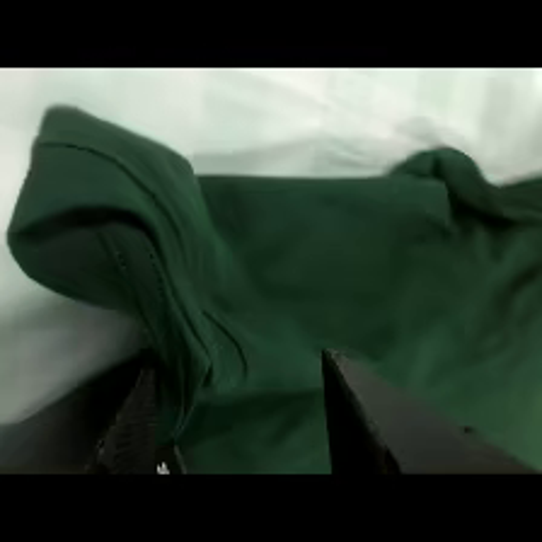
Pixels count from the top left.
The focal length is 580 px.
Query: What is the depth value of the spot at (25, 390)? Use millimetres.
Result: 244 millimetres
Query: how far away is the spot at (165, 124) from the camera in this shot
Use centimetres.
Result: 26.6 centimetres
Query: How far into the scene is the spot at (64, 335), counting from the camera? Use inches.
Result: 9.9 inches
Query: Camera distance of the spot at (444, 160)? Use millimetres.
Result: 380 millimetres
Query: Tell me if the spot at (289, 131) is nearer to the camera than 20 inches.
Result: yes
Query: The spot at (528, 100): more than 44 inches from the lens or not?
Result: no
